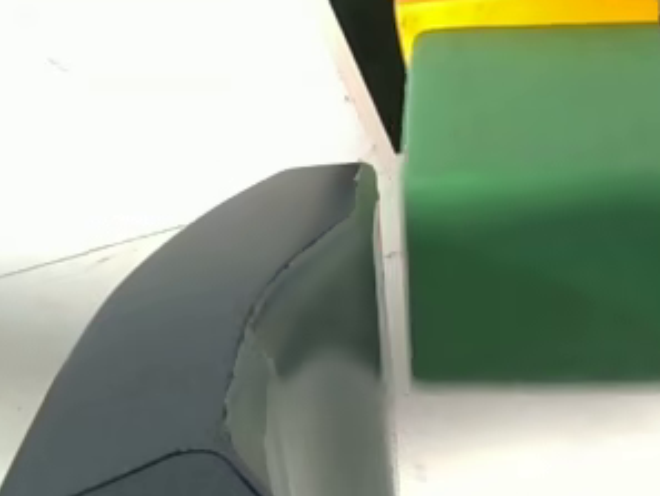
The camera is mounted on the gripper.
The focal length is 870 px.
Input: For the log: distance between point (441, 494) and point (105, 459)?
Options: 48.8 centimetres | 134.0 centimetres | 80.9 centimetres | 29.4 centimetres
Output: 29.4 centimetres
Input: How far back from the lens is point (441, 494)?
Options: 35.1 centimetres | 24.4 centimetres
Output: 35.1 centimetres
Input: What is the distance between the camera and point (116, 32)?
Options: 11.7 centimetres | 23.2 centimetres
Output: 23.2 centimetres
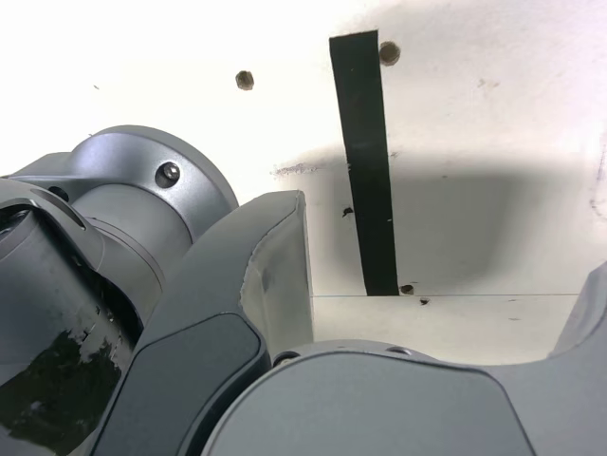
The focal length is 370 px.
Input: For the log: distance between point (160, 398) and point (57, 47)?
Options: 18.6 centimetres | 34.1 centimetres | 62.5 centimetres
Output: 18.6 centimetres
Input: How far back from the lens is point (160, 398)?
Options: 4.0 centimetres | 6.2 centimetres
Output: 6.2 centimetres
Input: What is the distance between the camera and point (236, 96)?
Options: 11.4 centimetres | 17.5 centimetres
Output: 17.5 centimetres
